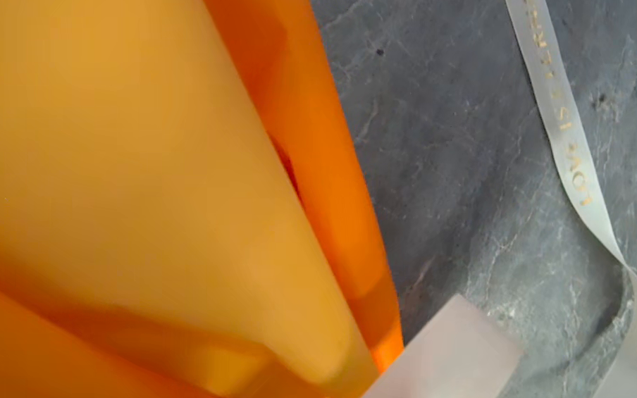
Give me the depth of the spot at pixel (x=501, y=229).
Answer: Roughly 21.4 centimeters
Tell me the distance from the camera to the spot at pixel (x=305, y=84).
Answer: Roughly 14.4 centimeters
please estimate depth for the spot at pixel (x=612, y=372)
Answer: Roughly 21.8 centimeters
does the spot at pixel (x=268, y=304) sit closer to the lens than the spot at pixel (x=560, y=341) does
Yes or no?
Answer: Yes
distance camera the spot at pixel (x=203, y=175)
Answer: Roughly 10.7 centimeters
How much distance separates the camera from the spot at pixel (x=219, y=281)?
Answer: Roughly 10.9 centimeters
